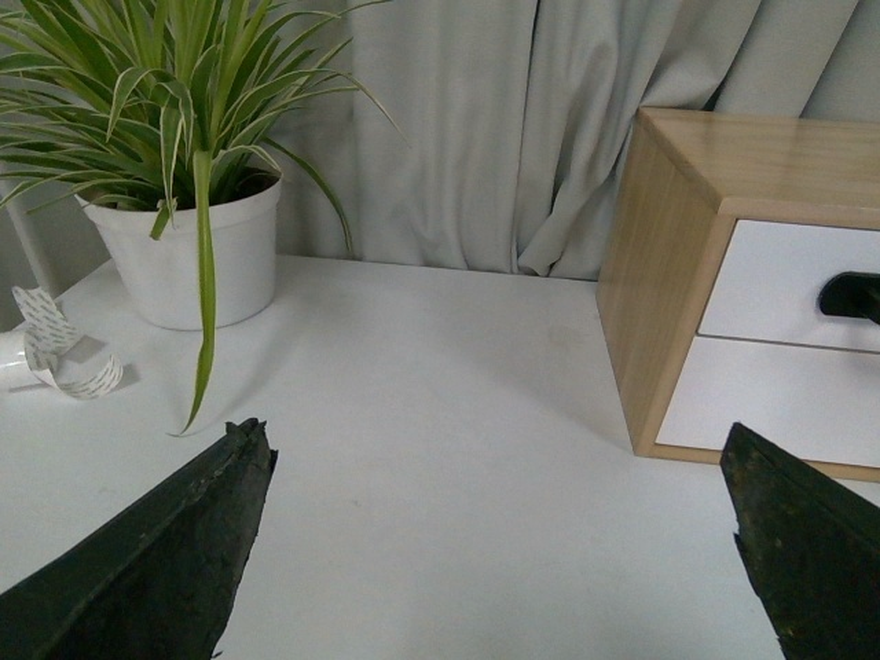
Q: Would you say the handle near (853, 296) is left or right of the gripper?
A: right
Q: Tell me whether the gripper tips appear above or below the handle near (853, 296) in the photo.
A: below
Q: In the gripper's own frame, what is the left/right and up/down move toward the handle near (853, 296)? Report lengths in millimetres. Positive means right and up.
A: (232, -71)
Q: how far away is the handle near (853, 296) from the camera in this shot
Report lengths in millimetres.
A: 318
